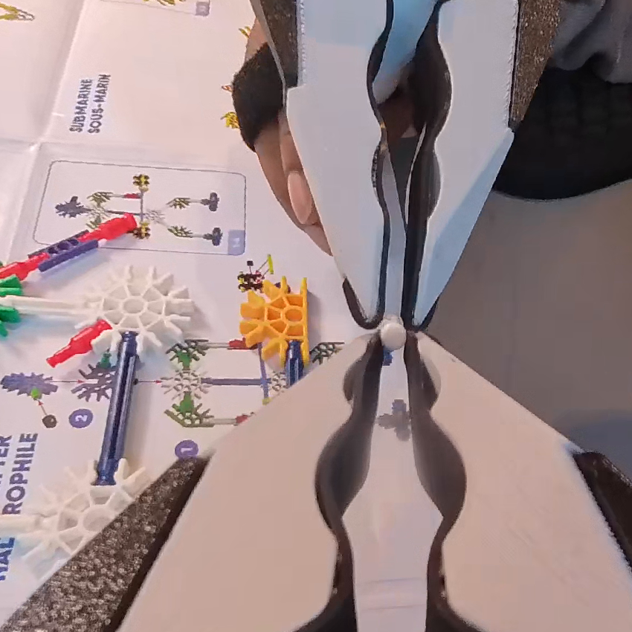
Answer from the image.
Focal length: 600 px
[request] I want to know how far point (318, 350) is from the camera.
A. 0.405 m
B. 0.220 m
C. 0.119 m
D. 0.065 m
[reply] B
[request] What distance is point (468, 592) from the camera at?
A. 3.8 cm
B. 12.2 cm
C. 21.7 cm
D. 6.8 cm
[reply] D
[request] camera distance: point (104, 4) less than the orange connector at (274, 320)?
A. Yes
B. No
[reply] B
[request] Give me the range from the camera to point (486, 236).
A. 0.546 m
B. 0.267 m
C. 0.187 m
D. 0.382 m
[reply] B
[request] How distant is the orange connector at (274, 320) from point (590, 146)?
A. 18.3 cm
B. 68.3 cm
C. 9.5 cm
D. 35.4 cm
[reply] A
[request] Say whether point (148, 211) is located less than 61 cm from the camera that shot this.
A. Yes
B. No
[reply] A
